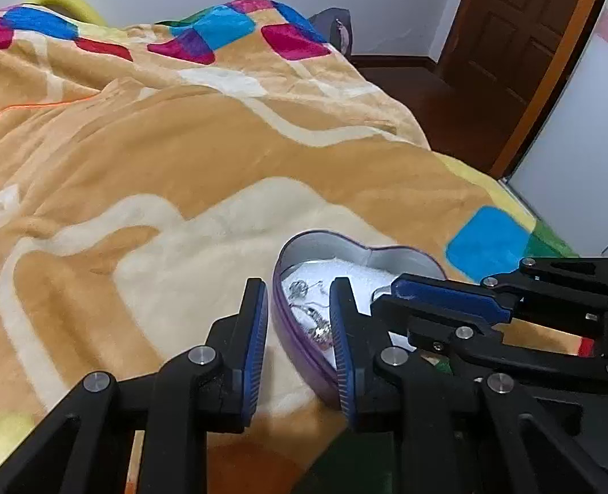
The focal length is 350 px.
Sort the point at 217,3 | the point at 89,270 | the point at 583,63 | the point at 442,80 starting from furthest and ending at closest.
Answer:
the point at 442,80, the point at 217,3, the point at 583,63, the point at 89,270

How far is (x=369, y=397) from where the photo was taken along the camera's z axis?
73 mm

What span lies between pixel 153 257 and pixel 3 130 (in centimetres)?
30.0

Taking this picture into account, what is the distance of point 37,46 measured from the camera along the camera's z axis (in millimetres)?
312

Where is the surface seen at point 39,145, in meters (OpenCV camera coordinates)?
(-0.267, -0.093, 0.269)

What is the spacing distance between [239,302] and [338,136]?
0.600 feet

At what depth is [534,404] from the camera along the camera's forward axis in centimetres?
6.0

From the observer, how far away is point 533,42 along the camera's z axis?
1.247 meters

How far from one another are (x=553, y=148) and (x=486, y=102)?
901 mm

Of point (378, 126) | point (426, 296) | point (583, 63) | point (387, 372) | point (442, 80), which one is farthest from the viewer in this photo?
point (442, 80)

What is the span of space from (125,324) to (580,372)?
8.09 inches

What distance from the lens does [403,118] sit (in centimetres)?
52.1

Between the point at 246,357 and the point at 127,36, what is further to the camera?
the point at 127,36

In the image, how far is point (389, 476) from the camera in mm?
148

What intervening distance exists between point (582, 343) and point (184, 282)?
0.939 feet

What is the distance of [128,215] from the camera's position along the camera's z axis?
0.212 metres

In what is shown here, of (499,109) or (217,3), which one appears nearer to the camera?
(217,3)

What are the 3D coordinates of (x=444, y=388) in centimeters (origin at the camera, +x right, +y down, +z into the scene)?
(3.1, 3.2, 6.9)

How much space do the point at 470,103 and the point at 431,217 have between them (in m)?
1.911

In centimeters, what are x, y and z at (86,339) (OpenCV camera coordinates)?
(-11.8, 5.5, 16.1)

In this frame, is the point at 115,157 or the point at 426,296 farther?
the point at 115,157

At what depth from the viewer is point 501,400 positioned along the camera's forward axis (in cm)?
6.4

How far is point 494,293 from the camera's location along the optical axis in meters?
0.136
